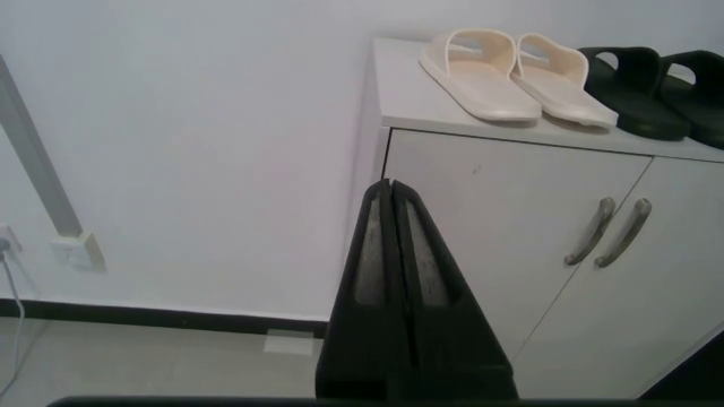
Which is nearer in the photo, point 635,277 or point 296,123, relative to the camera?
point 635,277

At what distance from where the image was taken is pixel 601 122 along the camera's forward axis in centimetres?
35.0

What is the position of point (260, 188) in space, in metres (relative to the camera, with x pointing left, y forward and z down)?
(0.198, 0.734, -0.039)

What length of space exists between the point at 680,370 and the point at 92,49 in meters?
1.122

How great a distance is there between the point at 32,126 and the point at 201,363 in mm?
643

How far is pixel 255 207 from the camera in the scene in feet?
2.498

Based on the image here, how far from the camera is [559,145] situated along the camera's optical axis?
355mm

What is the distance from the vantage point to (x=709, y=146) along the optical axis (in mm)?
379

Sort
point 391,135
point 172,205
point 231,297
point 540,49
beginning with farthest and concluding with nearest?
1. point 231,297
2. point 172,205
3. point 540,49
4. point 391,135

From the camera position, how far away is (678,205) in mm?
407

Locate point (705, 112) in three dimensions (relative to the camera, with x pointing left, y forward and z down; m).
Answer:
(-0.389, 0.402, -0.107)

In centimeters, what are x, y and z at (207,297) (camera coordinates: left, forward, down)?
(38.7, 92.8, 23.0)

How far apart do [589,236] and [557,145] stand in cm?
14.6

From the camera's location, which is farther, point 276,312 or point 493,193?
point 276,312

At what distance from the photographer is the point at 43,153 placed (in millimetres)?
682

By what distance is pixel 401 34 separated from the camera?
1.916 feet

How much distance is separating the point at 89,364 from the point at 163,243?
390 millimetres

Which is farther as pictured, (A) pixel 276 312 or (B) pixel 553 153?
(A) pixel 276 312

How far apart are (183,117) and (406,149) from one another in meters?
0.481

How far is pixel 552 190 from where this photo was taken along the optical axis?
15.22 inches

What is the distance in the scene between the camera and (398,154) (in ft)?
1.146

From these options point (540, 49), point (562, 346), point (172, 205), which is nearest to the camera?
point (540, 49)

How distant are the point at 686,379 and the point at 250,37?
0.930 m
